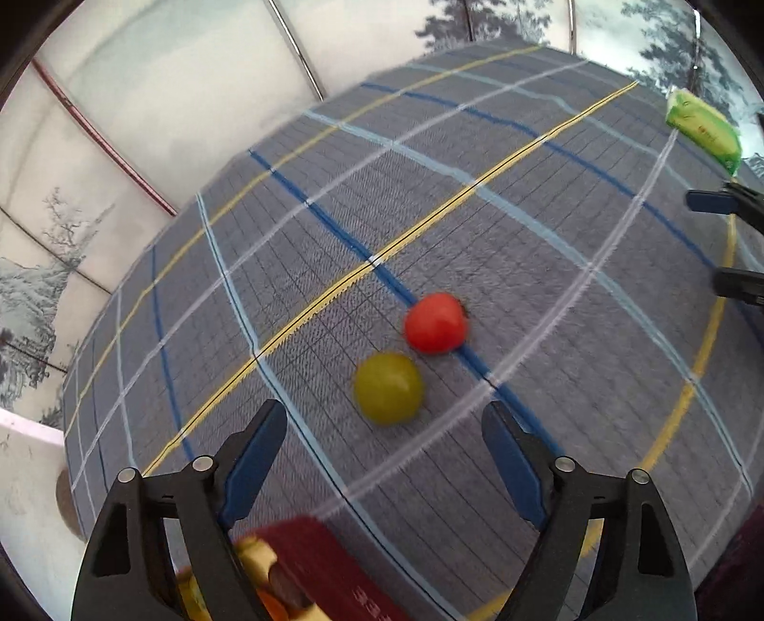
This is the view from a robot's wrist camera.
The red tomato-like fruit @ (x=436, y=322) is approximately 0.034 metres in width.
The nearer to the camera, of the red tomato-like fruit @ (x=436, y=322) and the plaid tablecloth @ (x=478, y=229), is the red tomato-like fruit.
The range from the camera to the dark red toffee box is 0.106 metres.
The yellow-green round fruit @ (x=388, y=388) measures 0.034 metres across.
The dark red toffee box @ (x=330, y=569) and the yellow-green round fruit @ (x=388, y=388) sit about 0.100 metres from each other.
